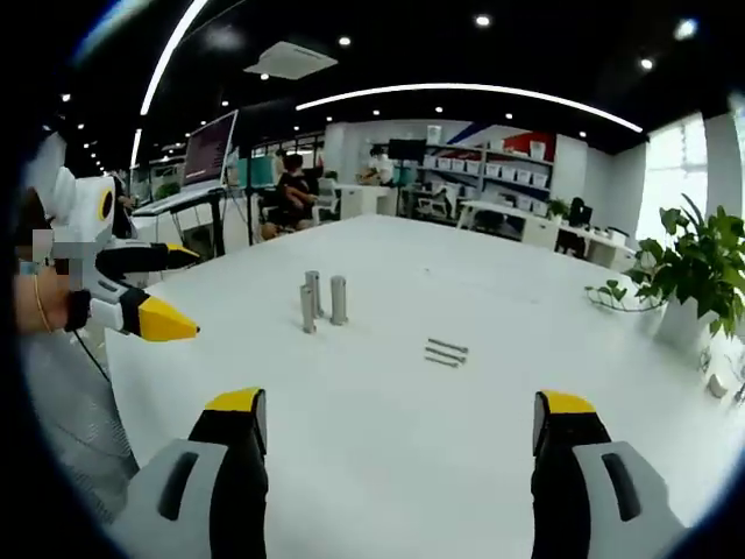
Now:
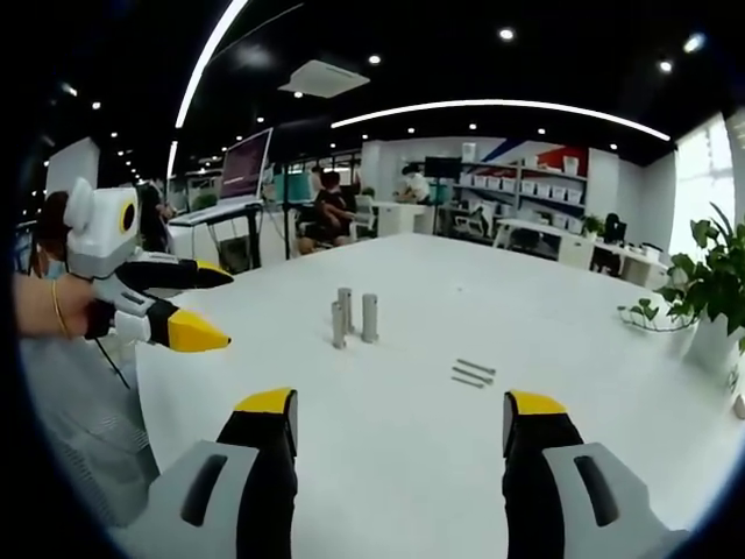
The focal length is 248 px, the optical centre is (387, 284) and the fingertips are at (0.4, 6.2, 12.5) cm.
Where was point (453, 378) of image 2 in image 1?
[426, 358]
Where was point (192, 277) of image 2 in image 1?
[164, 259]
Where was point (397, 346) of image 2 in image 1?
[367, 328]
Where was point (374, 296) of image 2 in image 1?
[342, 278]
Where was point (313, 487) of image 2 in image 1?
[285, 476]
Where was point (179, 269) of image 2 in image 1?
[151, 252]
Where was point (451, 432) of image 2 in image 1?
[427, 413]
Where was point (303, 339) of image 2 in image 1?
[272, 325]
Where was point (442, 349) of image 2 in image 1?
[413, 330]
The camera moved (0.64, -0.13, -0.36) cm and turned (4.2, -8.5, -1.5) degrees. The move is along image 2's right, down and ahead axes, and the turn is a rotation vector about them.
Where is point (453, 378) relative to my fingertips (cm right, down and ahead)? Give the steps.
Match in image 1: (426, 358)
Lens distortion: too large to triangulate
Estimated depth ≈ 26.4 cm
Right of the camera ≈ 7.6 cm
Down from the camera ≈ 10.8 cm
Offset = (right, down, depth) − fingertips = (7.6, 10.8, 26.4) − (0.4, 6.2, 12.5) = (7.2, 4.6, 13.9) cm
Between the fingers? no
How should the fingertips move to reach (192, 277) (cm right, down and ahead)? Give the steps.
Match in image 1: (164, 259)
Lens distortion: too large to triangulate
Estimated depth ≈ 19.8 cm
Right of the camera ≈ -20.2 cm
Down from the camera ≈ -0.7 cm
Offset = (right, down, depth) − fingertips = (-20.2, -0.7, 19.8) − (0.4, 6.2, 12.5) = (-20.6, -6.9, 7.3) cm
Between the fingers? no
